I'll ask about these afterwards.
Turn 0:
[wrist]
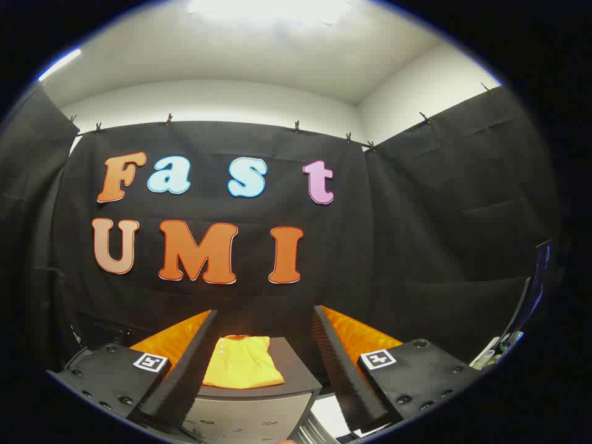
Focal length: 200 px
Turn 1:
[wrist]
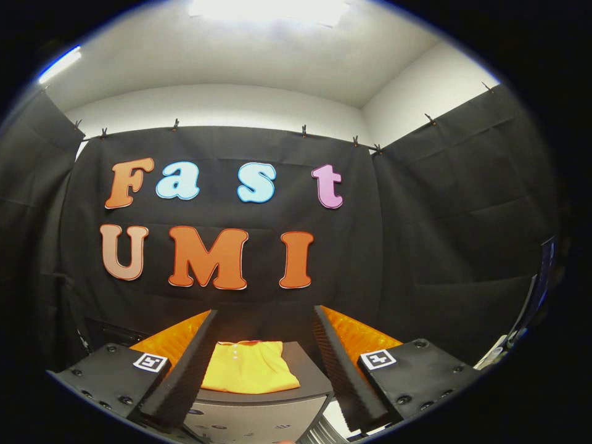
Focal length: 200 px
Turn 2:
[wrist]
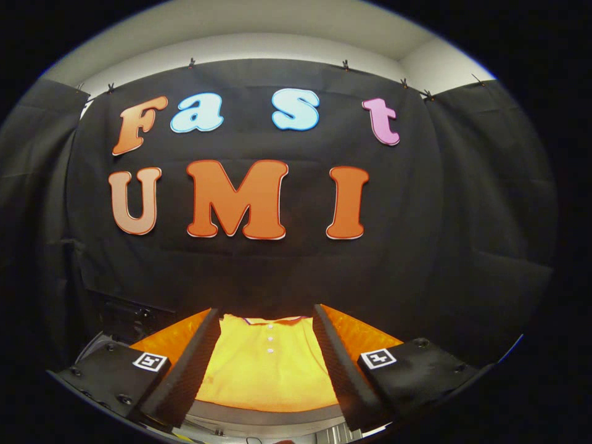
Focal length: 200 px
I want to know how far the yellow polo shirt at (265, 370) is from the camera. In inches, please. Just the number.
10.1
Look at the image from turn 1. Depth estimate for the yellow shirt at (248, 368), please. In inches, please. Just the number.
15.0
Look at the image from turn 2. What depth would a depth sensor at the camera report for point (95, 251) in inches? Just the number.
25.5
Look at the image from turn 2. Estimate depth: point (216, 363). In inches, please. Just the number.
10.2
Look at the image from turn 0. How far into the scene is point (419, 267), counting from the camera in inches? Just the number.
36.2
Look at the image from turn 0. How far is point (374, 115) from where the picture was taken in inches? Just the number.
80.5
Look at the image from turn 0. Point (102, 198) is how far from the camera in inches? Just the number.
29.3
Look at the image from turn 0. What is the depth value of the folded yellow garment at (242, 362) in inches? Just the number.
15.3
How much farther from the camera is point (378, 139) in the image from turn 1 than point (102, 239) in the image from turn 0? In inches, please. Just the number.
54.0
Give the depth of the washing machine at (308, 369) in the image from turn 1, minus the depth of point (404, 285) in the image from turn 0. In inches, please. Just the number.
-22.2
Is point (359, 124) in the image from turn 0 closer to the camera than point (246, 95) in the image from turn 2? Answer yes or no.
no
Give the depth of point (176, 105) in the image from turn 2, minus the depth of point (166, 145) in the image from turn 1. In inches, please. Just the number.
-12.3
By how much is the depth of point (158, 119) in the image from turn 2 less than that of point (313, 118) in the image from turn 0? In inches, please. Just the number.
51.3
